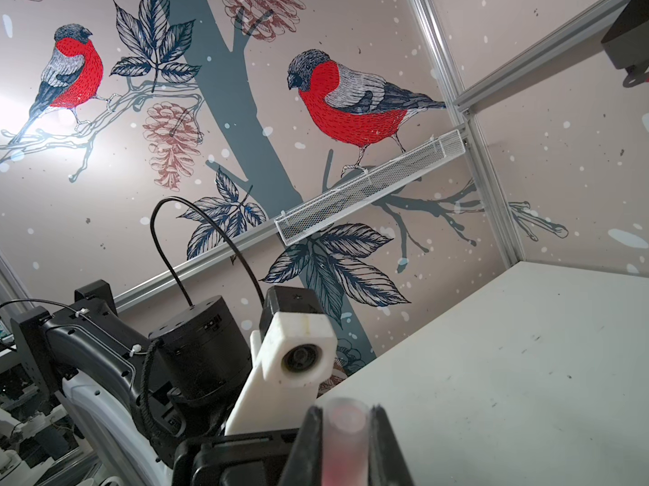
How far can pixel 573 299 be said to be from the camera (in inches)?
21.17

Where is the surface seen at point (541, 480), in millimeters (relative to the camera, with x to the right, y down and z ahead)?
(240, 245, 316)

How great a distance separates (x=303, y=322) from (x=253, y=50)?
698 mm

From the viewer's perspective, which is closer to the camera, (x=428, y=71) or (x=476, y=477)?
(x=476, y=477)

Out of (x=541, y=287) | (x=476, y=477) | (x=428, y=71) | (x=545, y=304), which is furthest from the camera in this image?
(x=428, y=71)

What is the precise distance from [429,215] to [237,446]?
2.339 feet

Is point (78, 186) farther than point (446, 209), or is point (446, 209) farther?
point (446, 209)

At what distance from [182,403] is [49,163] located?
607mm

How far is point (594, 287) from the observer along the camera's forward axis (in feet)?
1.762

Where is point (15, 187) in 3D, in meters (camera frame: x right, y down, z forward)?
(-0.572, -0.096, 0.614)

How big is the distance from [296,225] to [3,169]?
0.539 m

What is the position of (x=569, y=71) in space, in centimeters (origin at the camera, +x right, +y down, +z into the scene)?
(44.0, -28.8, 52.1)

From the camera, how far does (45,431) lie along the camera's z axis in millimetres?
1056

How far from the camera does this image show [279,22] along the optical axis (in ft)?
2.279

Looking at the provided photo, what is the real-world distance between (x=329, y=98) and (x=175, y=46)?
33.0cm

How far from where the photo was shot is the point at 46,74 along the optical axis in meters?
0.617

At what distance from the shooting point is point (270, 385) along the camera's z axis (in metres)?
0.164

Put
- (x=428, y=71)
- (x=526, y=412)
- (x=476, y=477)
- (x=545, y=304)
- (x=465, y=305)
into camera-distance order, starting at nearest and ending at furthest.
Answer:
(x=476, y=477) < (x=526, y=412) < (x=545, y=304) < (x=465, y=305) < (x=428, y=71)

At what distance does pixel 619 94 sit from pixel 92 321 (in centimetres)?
81.2

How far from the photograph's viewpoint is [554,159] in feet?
2.008

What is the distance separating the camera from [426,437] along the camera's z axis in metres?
0.441

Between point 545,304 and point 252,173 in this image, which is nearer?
point 545,304

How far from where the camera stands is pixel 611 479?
28.4 centimetres
